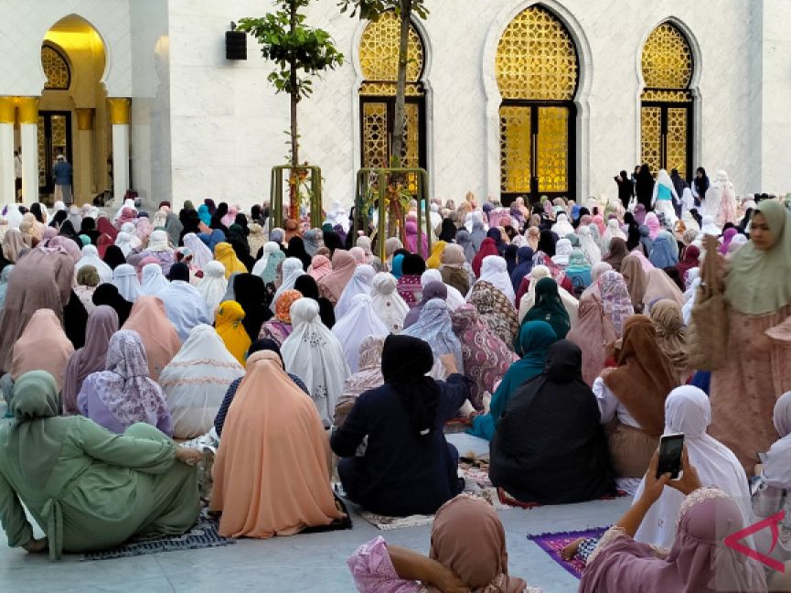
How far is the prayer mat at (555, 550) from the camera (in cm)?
425.8
